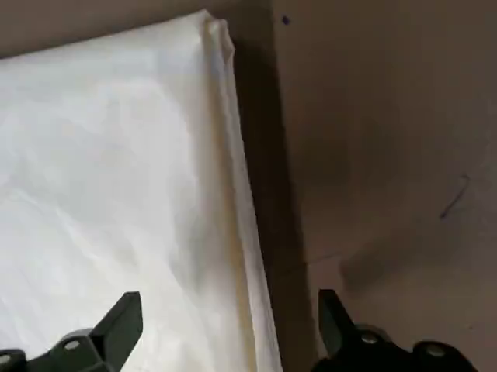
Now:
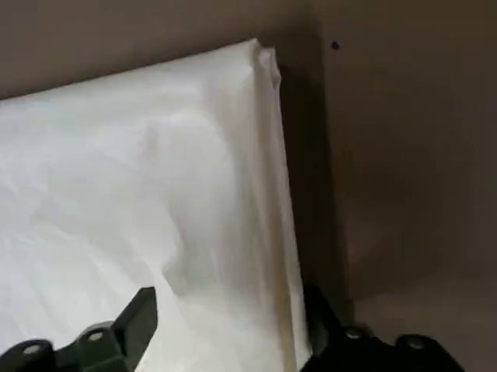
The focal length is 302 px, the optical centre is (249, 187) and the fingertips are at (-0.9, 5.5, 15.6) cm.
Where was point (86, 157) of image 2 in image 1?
[56, 126]
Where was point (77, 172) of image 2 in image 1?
[48, 141]
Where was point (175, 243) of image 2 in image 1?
[148, 217]
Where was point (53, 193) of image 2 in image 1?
[26, 161]
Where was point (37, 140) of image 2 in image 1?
[7, 109]
